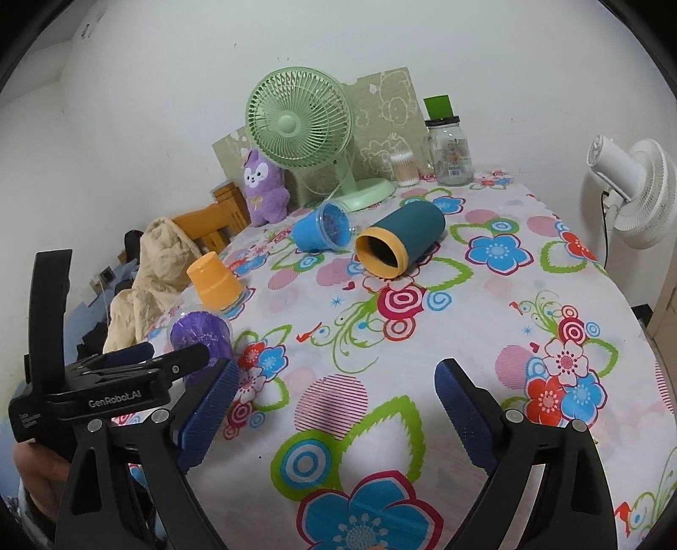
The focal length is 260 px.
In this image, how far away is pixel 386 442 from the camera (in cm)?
14.7

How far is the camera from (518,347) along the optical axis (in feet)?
0.526

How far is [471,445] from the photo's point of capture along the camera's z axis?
7.1cm

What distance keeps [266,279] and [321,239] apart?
0.109 metres

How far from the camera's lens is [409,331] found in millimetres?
219

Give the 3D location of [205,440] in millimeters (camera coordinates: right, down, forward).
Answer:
(-47, 54, 73)

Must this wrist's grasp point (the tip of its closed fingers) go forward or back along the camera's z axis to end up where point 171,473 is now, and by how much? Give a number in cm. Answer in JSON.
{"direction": "back", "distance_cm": 8.5}

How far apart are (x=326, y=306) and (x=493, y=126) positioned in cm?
59.5

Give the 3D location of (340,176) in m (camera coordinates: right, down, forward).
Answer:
(0.010, -0.250, 0.541)

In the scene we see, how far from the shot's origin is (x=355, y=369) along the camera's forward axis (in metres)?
0.207

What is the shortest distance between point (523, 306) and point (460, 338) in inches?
2.73

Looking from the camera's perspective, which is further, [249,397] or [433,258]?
[433,258]

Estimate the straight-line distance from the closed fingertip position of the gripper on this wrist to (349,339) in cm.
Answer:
10.7

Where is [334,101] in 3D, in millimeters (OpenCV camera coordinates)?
(-3, -323, 365)

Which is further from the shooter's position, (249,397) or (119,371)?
(249,397)

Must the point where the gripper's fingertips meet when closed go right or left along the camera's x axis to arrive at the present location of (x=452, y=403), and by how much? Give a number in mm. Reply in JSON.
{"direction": "right", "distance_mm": 47}

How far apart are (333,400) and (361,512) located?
9.2cm

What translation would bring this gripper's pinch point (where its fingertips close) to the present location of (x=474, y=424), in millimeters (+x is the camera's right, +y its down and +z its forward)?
(47, 10, -57)

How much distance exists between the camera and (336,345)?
23.7 cm

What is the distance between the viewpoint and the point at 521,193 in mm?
350

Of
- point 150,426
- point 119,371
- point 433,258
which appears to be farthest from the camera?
point 433,258

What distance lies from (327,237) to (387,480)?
0.985ft

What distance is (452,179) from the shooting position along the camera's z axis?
450 mm

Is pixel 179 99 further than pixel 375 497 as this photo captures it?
Yes

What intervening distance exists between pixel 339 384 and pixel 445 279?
0.151m

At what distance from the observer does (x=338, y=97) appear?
35.9 cm

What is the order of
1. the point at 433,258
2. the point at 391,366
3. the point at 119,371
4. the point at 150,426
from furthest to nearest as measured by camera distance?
the point at 433,258 → the point at 391,366 → the point at 119,371 → the point at 150,426
